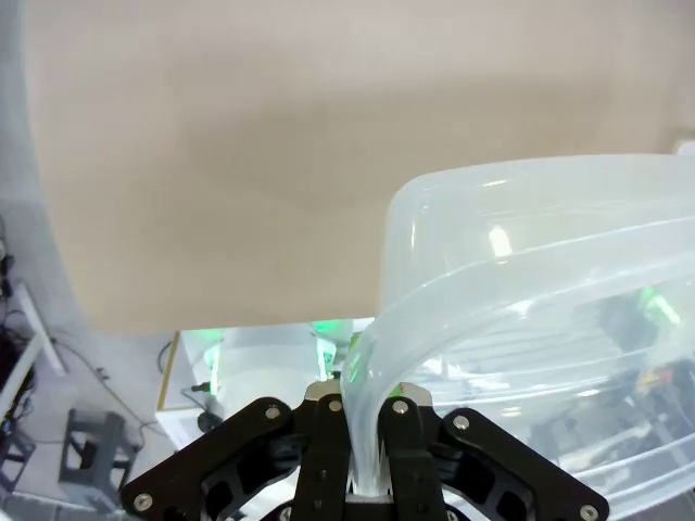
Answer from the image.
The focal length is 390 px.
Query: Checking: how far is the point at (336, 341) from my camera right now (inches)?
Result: 21.8 inches
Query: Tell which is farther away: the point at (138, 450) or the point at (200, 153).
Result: the point at (138, 450)
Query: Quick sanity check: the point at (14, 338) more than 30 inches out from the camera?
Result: yes
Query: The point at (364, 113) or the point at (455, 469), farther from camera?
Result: the point at (364, 113)
